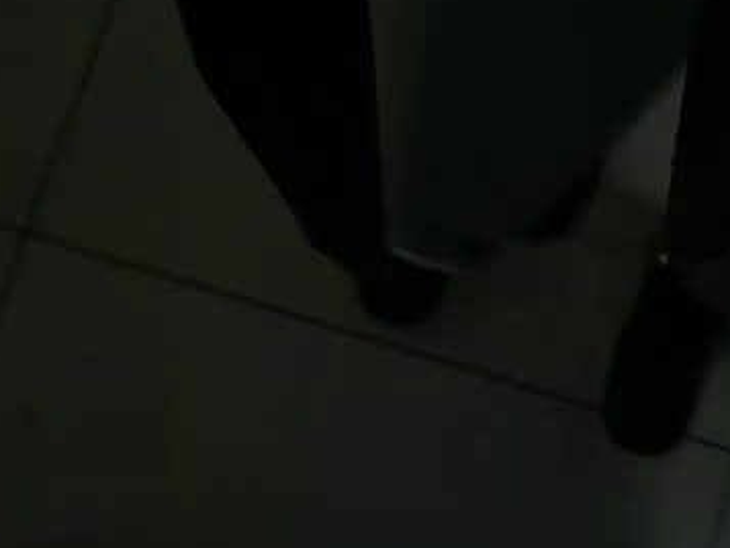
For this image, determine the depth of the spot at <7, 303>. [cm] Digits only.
59.6
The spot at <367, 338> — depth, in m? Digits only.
0.584
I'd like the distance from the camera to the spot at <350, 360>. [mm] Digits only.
582
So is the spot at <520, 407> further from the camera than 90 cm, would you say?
No
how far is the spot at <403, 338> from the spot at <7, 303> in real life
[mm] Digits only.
278
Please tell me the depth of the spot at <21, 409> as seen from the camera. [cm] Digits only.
58.3
